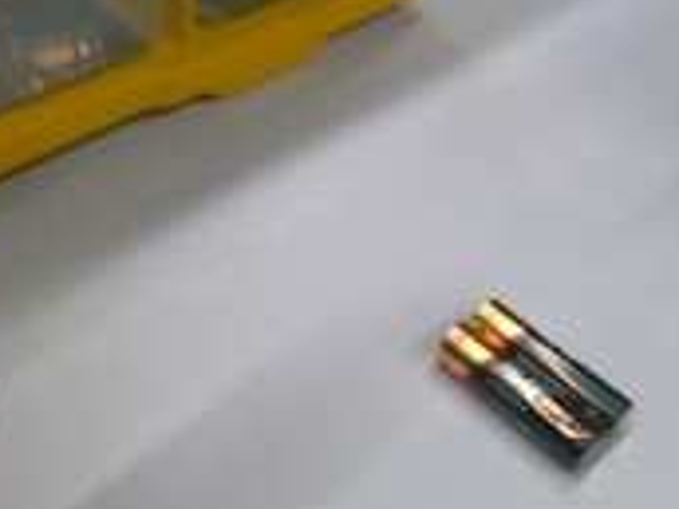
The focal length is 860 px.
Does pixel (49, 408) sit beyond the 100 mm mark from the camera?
Yes.
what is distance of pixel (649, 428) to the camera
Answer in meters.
0.250 m or so.
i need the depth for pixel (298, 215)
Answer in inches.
Somewhere near 11.4 in.
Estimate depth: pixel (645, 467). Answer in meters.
It's 0.241 m away.
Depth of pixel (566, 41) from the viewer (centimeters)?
It's about 39.1 cm away.
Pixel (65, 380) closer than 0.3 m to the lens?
Yes.
